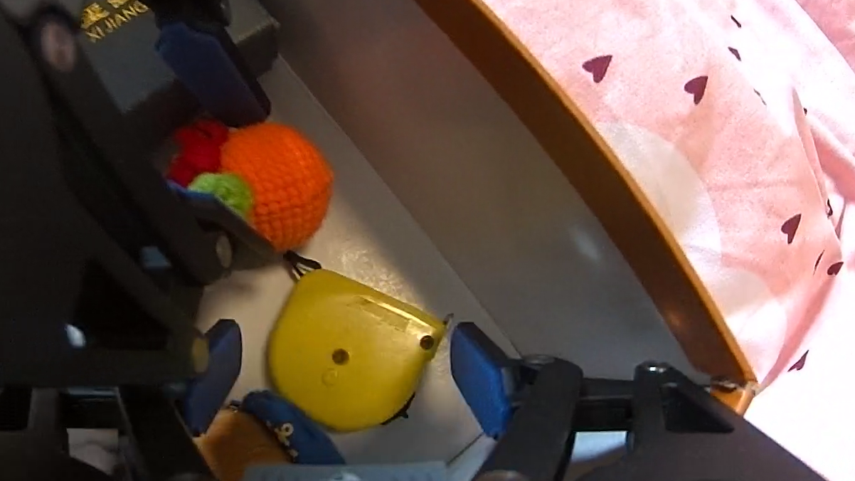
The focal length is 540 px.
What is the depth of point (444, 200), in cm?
16.9
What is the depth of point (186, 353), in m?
0.087
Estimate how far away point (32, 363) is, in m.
0.052
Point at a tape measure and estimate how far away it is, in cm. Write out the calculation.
Pixel: (354, 356)
Endpoints: (275, 319), (417, 390)
Size in the image = sqrt((417 - 275)**2 + (390 - 319)**2) = 159 px
True size ~ 5.3 cm
Depth = focal length * true size / size in the image = 540 * 5.3 / 159 = 18.0 cm
